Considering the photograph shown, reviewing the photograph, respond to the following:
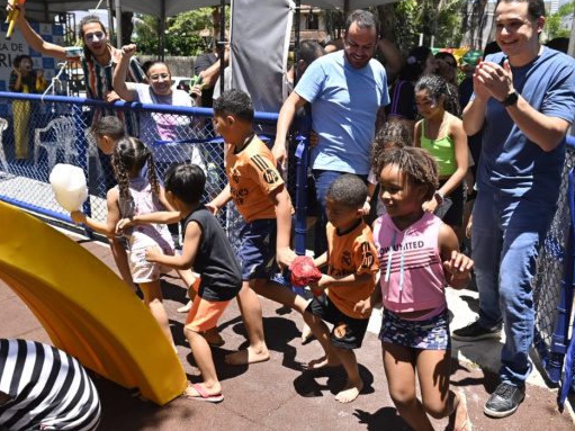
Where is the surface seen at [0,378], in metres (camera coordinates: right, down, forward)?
(-1.04, 0.59, 2.12)

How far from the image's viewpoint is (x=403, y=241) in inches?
94.7

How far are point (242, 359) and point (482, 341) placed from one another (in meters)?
1.56

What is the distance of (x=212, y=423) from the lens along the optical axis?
9.32 feet

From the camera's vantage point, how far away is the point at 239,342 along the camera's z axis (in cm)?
372

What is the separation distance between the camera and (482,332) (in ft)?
11.8

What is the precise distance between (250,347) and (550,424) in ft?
5.71

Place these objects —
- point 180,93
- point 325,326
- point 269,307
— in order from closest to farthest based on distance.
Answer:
1. point 325,326
2. point 269,307
3. point 180,93

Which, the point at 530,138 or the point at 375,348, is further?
the point at 375,348

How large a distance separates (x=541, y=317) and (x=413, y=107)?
214 cm

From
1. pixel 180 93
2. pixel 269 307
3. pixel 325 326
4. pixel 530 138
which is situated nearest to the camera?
pixel 530 138

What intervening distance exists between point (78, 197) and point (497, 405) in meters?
2.64

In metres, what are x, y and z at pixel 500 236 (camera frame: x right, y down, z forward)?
(1.21, 0.12, 3.09)

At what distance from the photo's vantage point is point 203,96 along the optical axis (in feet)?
20.8

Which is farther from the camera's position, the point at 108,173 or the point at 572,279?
the point at 108,173

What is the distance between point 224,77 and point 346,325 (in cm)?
283

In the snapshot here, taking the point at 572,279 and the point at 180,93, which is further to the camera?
the point at 180,93

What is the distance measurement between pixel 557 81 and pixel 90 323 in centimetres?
250

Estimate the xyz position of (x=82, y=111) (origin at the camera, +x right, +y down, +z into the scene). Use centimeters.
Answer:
(-194, -98, 544)

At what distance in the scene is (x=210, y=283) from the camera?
306cm

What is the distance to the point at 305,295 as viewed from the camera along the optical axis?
4.27 metres

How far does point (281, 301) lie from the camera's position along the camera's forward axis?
11.2 ft

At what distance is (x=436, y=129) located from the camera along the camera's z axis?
388 cm
